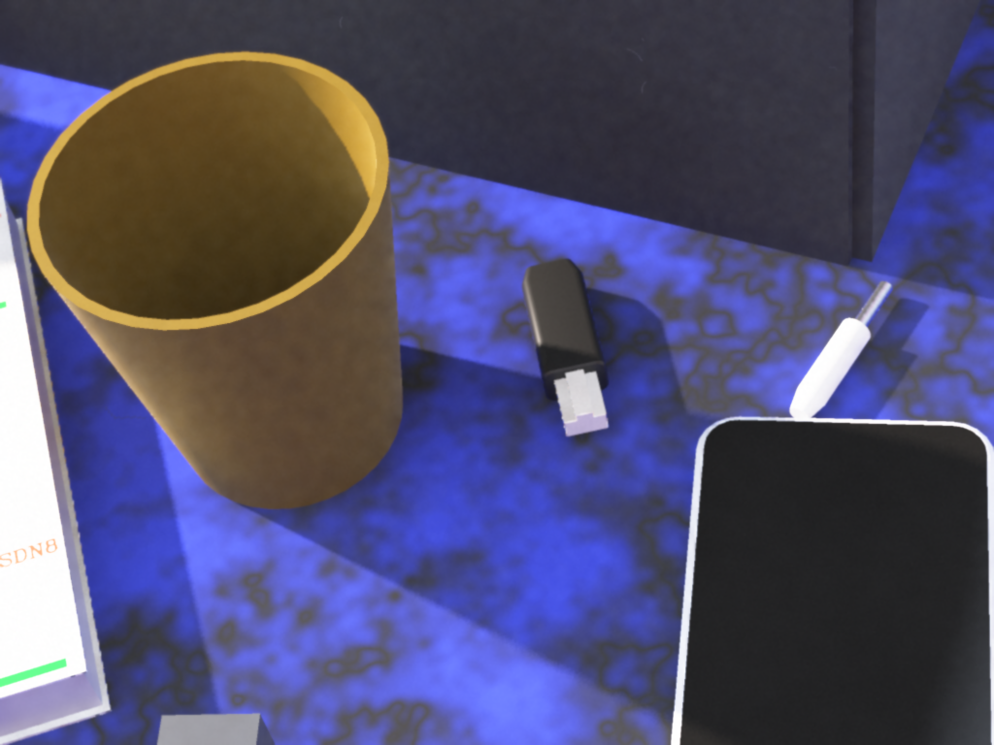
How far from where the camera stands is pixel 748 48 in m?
0.530

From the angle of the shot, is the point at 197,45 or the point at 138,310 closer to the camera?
the point at 138,310

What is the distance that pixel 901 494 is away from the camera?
1.729ft

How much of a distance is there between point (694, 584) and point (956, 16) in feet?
0.665

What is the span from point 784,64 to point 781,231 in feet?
0.221

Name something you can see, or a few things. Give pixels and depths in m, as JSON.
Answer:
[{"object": "cup", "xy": [227, 234], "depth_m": 0.566}]

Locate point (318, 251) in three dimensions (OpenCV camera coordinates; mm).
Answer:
(-49, -34, 569)

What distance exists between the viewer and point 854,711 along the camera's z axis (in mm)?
493

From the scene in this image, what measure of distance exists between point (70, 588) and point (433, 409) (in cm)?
11.2

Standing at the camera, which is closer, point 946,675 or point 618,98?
point 946,675

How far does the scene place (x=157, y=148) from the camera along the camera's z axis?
0.539 metres

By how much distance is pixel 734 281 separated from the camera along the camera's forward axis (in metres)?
0.586

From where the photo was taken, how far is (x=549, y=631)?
20.72 inches

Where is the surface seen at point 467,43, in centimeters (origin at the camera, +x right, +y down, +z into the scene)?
(-0.8, -9.2, 57.5)

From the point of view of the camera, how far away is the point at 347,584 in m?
0.543

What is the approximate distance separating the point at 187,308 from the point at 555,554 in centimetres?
12.5

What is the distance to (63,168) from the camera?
517 millimetres

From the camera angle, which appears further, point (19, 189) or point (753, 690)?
point (19, 189)
